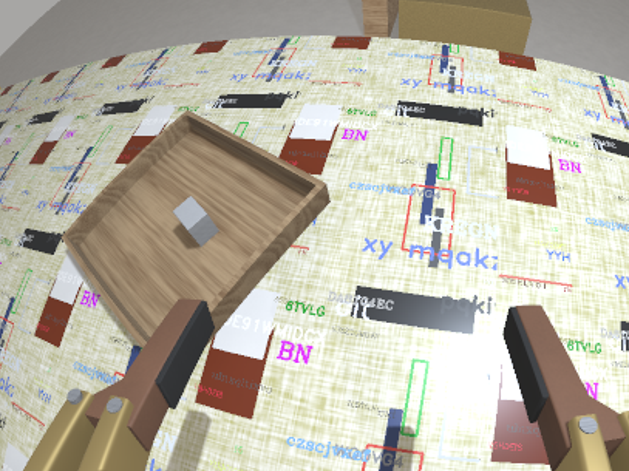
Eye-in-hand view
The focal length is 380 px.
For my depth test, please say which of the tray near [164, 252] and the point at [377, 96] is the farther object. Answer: the point at [377, 96]
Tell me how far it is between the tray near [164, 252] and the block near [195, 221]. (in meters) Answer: 0.047 m
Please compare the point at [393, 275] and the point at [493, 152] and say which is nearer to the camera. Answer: the point at [393, 275]
